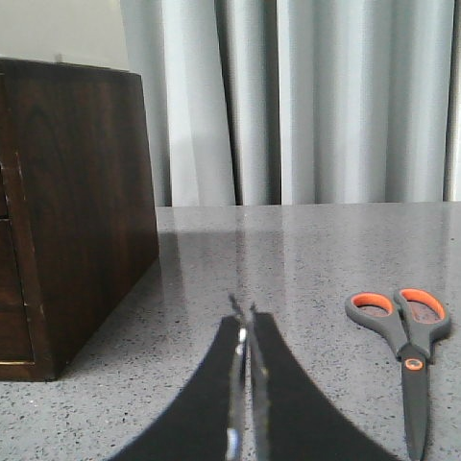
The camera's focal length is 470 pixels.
(1) Left of the end effector or right of it, where's the scissors located at [406, 360]?
Solution: right
(2) The scissors located at [406, 360] — how far ahead of the fingertips along the approach axis (cm)? Just the number.
Solution: 15.8
(3) In the gripper's frame, where vertically is the scissors located at [406, 360] compared with the gripper's line of pointing (cm)? Just the number. Positive means down.
Solution: 12.4
